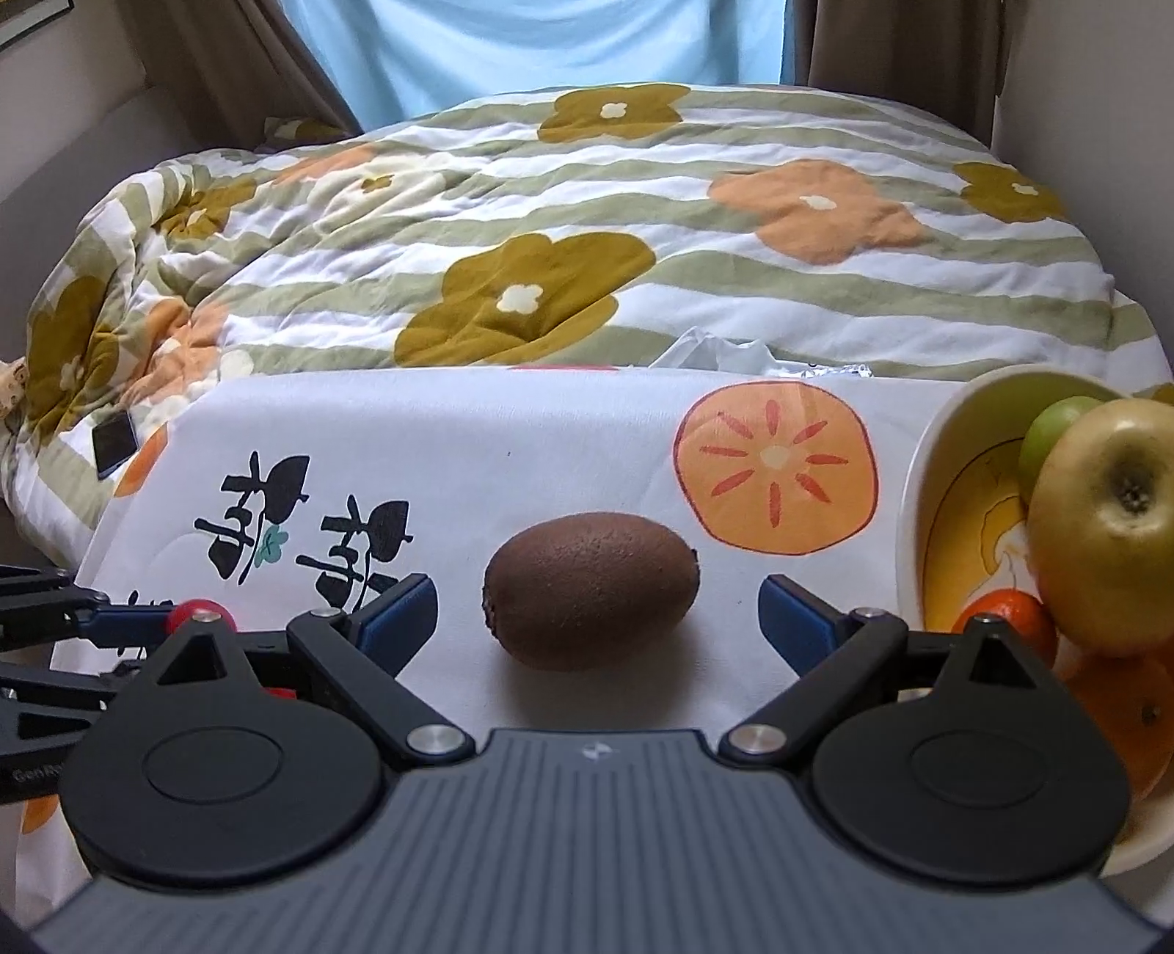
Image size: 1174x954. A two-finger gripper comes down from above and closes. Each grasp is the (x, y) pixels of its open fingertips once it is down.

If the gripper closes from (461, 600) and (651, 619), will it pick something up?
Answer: No

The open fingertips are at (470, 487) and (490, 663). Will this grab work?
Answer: No

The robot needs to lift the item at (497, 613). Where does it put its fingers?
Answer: [[467, 601], [731, 585]]

